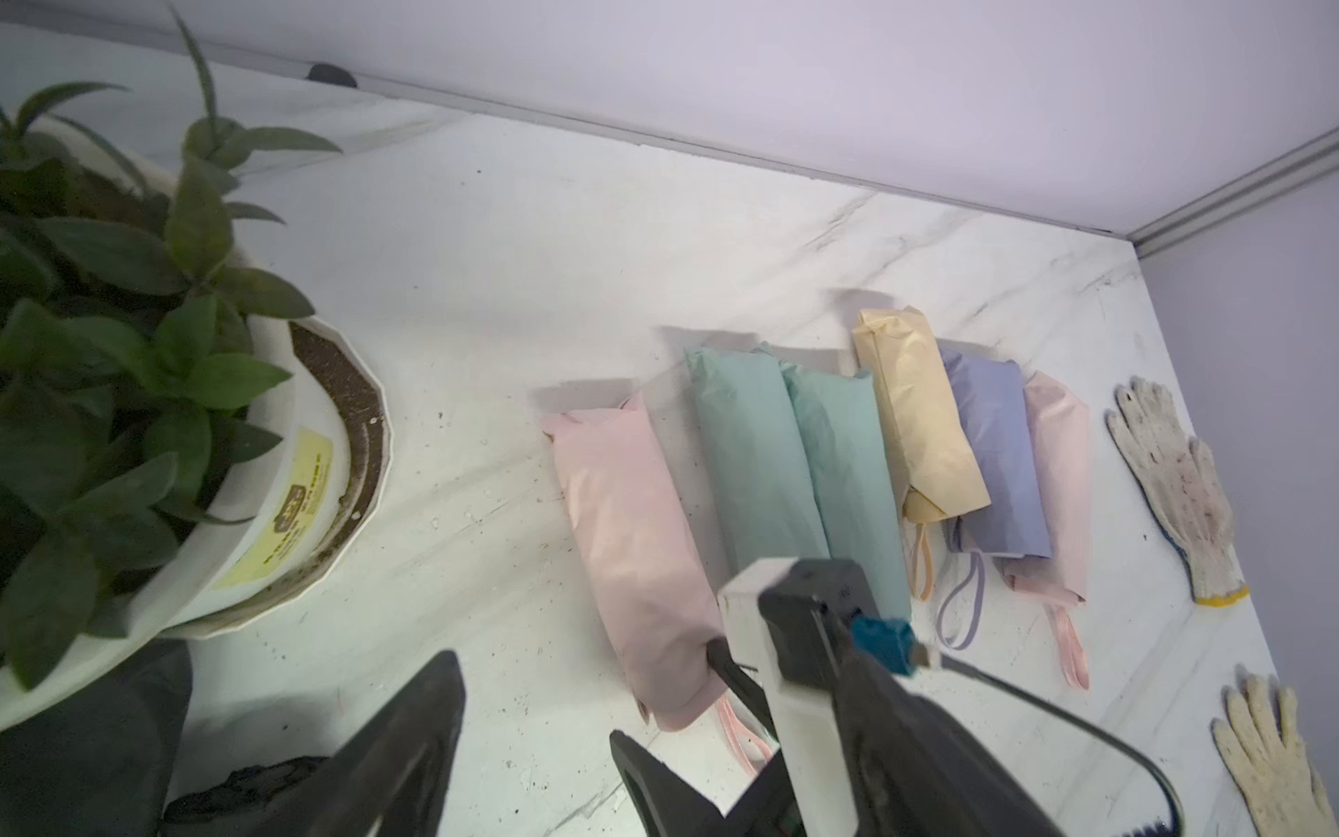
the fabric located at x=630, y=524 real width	64 mm
